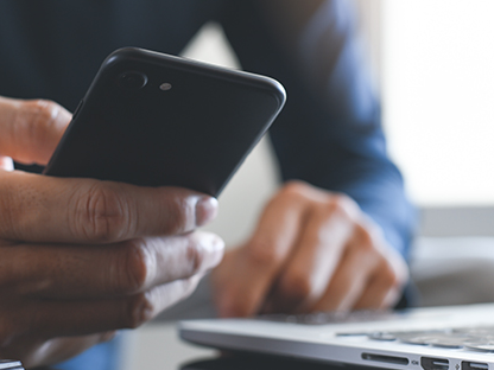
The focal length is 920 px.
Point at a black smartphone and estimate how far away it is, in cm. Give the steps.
Pixel: (166, 123)
Edges: (62, 138), (283, 104)
Apparent size = √((283 - 62)² + (138 - 104)²) = 224 px
Physical size ≈ 7.0 cm
Depth = focal length · physical size / apparent size = 920 · 7.0 / 224 = 28.8 cm
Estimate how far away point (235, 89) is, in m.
0.278
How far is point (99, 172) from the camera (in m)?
0.302
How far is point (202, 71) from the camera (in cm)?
26.9
